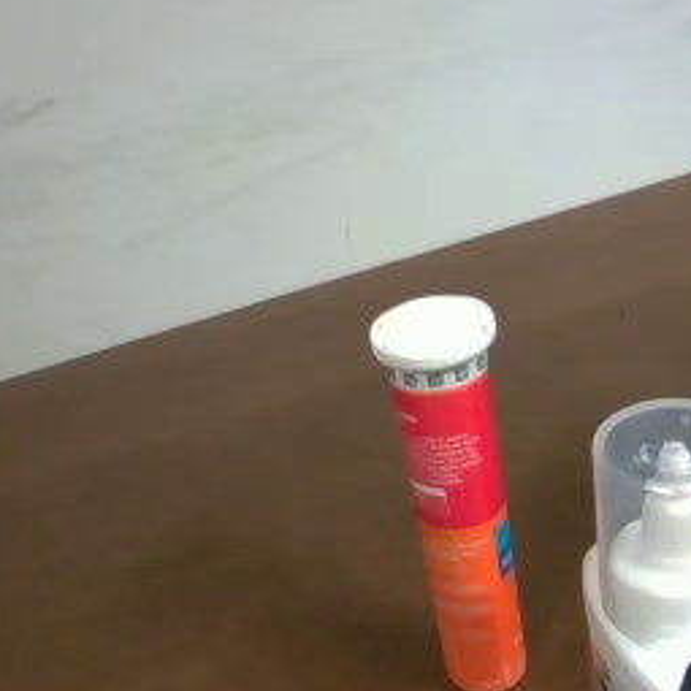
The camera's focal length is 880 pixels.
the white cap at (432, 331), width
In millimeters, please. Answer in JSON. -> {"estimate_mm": 34}
